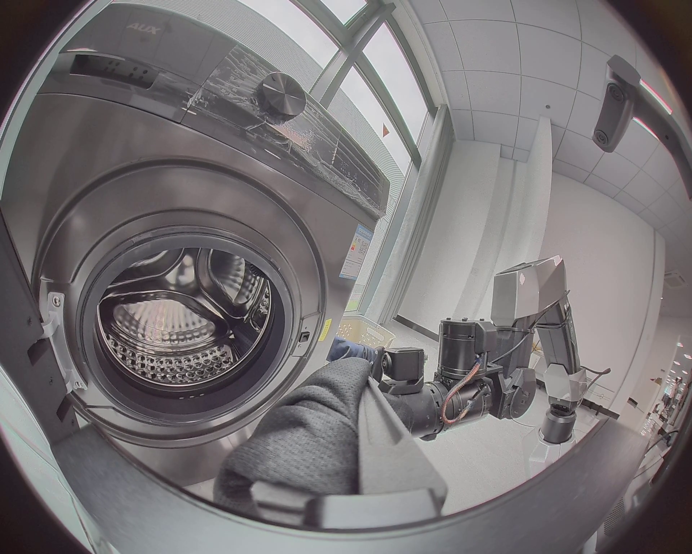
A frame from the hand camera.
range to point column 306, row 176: 23.1cm
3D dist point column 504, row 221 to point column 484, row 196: 40.7cm
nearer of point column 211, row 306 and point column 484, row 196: Point column 211, row 306
